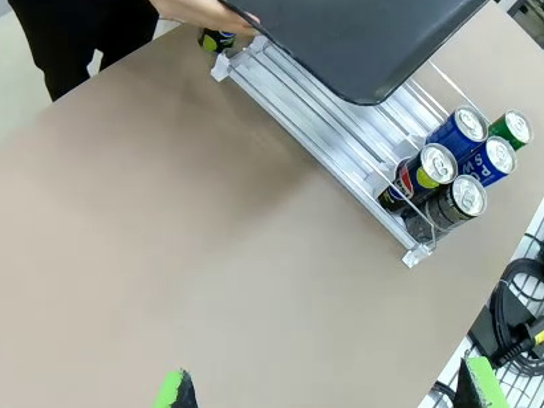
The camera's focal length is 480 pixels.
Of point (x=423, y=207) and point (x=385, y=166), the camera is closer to point (x=423, y=207).
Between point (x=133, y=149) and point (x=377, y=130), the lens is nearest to point (x=133, y=149).
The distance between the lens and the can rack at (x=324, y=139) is 64.9 cm.
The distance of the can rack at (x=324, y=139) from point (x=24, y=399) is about 49.3 cm.
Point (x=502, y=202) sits 71.8 cm from the camera.
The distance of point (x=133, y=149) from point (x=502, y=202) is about 56.5 cm.
